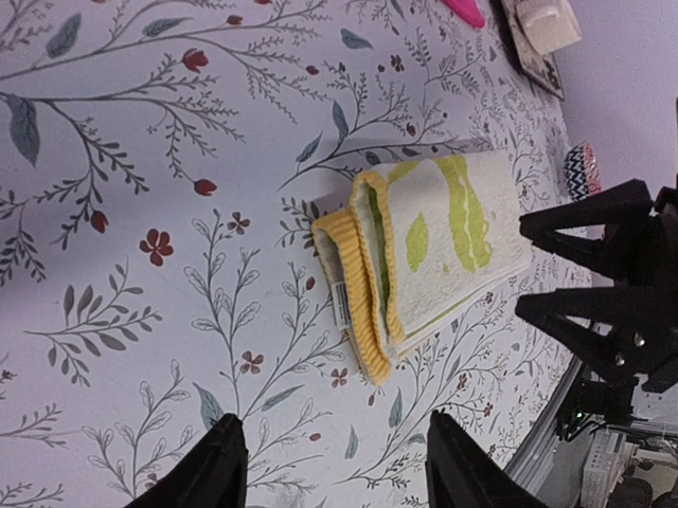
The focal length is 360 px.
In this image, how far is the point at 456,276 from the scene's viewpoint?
27.8cm

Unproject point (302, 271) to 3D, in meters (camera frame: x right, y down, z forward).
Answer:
(-0.019, 0.013, 0.209)

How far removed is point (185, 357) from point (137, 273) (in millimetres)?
48

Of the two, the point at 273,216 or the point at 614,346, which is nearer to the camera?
the point at 614,346

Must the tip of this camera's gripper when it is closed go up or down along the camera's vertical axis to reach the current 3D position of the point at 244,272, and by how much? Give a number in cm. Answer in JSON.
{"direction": "up", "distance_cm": 3.9}

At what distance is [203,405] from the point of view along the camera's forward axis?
0.17m

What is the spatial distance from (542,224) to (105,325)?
0.23 m

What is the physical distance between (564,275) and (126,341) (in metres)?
0.58

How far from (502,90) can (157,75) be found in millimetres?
402

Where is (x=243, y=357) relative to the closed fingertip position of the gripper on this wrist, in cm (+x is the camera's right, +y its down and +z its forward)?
(-5.0, 0.6, 9.0)

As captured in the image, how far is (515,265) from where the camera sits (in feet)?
1.08

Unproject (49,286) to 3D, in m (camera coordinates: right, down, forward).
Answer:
(-0.129, 0.017, 0.127)

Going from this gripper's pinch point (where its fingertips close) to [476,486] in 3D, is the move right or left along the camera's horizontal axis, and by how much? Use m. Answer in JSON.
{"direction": "right", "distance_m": 0.028}

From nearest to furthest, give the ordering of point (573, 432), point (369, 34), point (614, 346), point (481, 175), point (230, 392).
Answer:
point (614, 346), point (230, 392), point (369, 34), point (481, 175), point (573, 432)

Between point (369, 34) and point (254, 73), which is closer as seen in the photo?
point (254, 73)

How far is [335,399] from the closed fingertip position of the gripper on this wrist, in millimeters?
132

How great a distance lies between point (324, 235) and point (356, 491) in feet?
0.62

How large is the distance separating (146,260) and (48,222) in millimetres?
52

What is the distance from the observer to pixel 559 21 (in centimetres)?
41.1

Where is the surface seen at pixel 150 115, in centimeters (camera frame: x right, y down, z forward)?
(-9.4, -6.7, 15.9)

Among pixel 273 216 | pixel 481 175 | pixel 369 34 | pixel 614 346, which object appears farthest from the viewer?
pixel 481 175

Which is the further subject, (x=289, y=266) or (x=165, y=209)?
(x=289, y=266)

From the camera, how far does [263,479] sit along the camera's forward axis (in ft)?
0.60

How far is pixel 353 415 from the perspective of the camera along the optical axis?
226 mm

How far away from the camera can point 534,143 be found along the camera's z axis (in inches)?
17.53

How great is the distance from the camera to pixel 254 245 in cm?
19.2

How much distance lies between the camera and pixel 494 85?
1.259 ft
